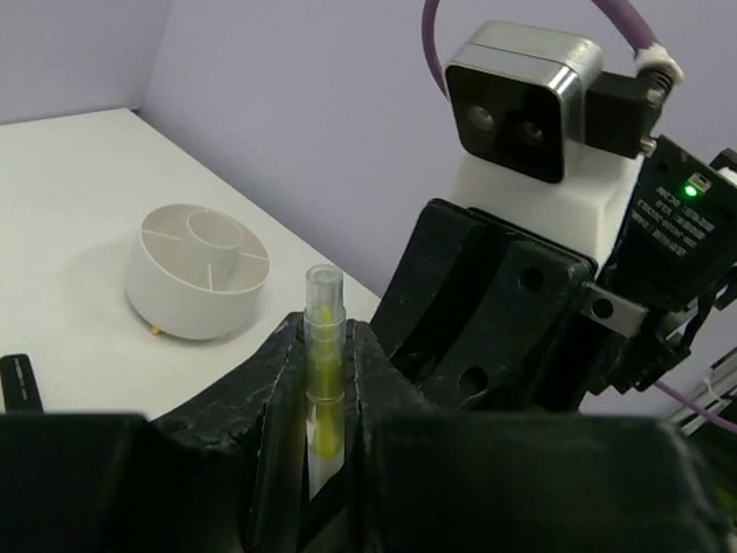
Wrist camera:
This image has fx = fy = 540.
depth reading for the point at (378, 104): 78.7 cm
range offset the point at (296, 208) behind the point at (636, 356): 63.0 cm
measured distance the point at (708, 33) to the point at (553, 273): 62.6 cm
